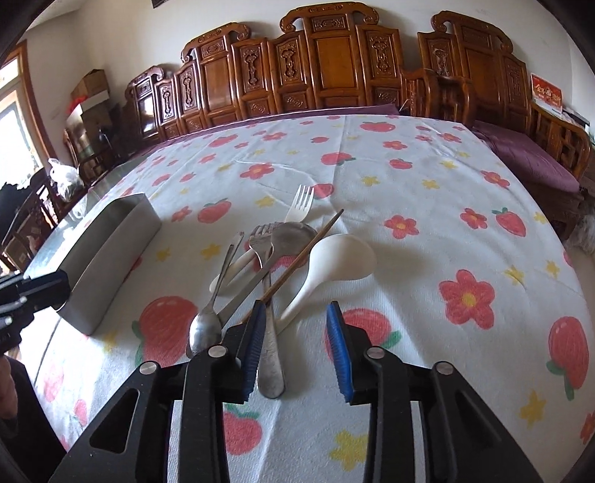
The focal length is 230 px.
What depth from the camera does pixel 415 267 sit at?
17.9 cm

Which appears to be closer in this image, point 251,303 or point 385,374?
point 385,374

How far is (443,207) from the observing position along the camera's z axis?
226 millimetres

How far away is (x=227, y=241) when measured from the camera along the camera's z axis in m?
0.25

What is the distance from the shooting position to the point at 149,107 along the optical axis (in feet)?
4.27

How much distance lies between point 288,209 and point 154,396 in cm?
23.5

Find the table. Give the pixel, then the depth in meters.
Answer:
(411,178), 0.277 meters

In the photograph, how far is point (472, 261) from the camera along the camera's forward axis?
16.8 cm

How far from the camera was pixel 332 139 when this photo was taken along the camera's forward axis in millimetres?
413

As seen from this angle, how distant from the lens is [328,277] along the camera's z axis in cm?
16.8

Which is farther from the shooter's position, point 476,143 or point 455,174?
point 476,143

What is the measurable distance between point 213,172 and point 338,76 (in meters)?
0.98

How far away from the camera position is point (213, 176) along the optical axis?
38.5 cm

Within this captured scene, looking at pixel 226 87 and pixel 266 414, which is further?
pixel 226 87

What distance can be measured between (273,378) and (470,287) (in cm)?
16.9

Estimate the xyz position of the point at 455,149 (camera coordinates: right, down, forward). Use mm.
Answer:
(292, -175, 333)

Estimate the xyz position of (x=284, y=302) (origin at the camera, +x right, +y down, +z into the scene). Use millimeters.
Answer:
(-10, 48, 178)

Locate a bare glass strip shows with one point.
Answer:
(82,200)

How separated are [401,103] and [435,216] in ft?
3.46
